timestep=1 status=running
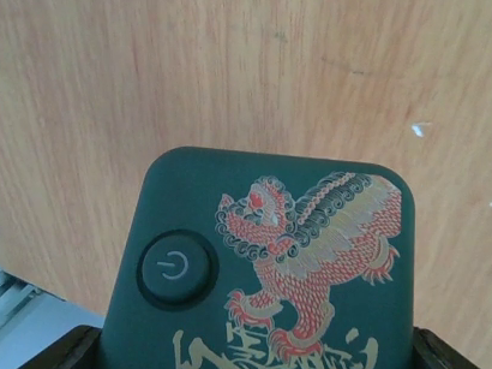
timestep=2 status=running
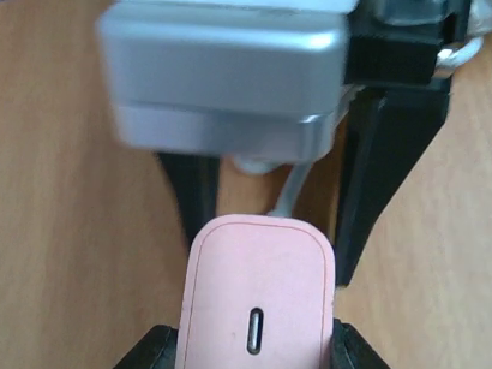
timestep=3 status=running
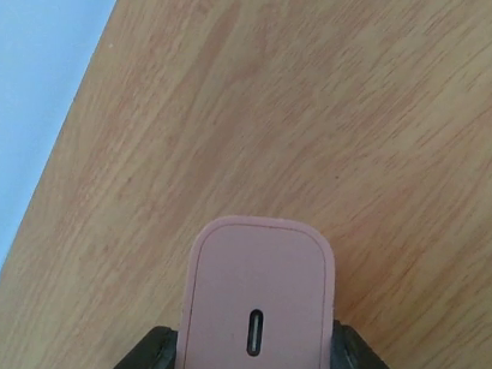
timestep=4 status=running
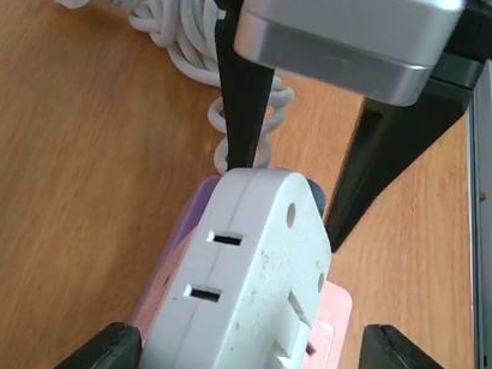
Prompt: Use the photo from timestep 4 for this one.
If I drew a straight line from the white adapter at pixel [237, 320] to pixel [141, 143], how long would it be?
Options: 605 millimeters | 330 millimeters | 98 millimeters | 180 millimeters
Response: 180 millimeters

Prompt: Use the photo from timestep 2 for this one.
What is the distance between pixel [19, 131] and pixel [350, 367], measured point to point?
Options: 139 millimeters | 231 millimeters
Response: 231 millimeters

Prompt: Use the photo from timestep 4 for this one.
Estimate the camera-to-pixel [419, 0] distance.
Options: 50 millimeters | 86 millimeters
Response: 86 millimeters

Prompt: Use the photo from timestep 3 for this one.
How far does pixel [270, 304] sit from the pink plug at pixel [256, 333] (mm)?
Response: 6 millimeters.

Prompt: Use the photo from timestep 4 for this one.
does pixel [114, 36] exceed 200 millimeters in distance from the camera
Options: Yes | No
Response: Yes

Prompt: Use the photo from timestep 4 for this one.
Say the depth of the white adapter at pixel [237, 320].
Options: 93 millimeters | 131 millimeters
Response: 93 millimeters

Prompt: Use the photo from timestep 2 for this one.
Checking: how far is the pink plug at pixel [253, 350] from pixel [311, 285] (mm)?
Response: 15 millimeters.

